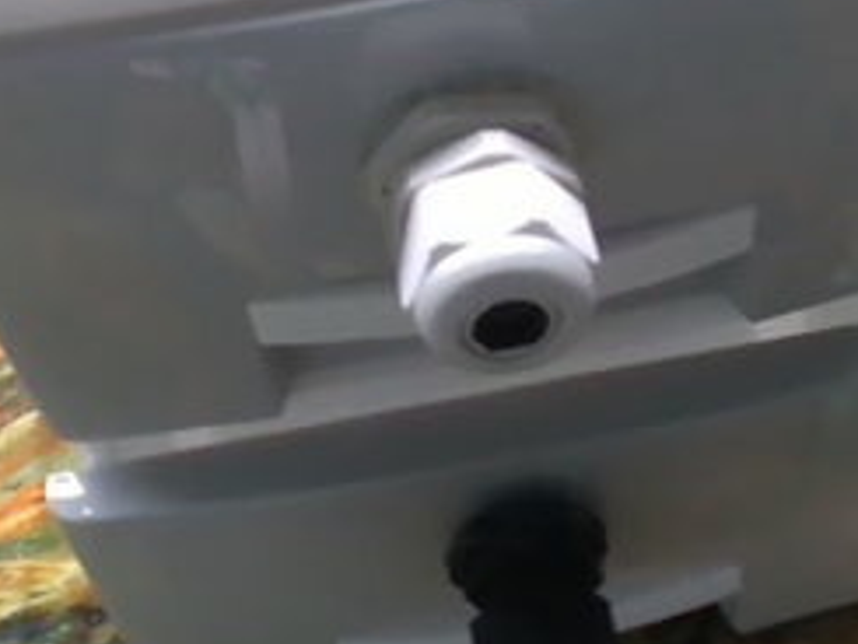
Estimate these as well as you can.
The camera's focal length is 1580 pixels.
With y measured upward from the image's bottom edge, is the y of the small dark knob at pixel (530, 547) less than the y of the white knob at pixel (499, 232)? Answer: yes
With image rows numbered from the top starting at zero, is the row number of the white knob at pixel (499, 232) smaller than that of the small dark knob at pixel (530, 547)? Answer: yes
